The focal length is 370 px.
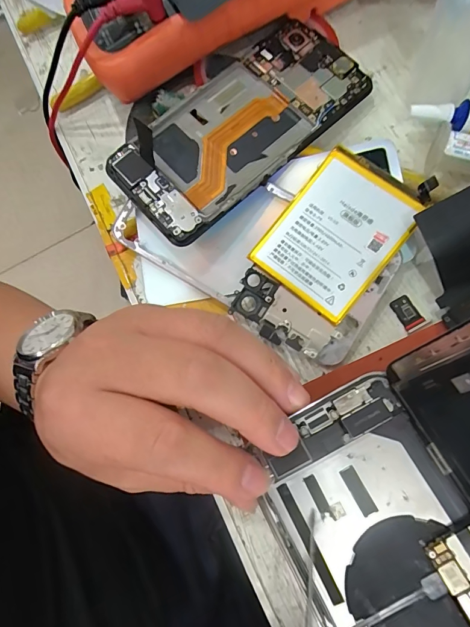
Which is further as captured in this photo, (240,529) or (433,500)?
(240,529)

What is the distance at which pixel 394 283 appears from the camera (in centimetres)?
20.3

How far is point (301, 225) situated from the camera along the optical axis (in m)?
0.200

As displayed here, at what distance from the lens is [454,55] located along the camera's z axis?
0.184 m

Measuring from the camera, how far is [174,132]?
219mm

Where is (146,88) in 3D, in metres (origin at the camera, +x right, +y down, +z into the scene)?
(-0.058, -0.148, 0.245)

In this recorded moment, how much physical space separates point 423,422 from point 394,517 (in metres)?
0.041

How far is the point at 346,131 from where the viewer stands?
226mm

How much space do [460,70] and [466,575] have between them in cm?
23.0

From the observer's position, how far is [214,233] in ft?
0.730

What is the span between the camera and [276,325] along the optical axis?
0.658 feet

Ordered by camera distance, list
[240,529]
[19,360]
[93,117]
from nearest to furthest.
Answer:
[240,529] → [19,360] → [93,117]

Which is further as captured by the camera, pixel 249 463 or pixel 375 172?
pixel 375 172

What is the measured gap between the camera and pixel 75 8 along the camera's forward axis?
0.660ft

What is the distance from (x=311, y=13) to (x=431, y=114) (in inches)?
4.11

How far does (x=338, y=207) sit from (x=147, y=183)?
0.344ft

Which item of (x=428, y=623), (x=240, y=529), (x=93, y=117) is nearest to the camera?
(x=428, y=623)

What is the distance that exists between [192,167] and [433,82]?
0.137 metres

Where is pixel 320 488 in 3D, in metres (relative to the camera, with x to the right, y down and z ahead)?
(0.036, 0.074, 0.157)

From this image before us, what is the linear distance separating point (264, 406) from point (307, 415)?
2.8cm

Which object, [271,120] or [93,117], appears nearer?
[271,120]

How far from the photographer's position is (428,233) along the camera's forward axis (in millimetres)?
182

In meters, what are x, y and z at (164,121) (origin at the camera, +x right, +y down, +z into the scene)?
(-0.042, -0.113, 0.217)
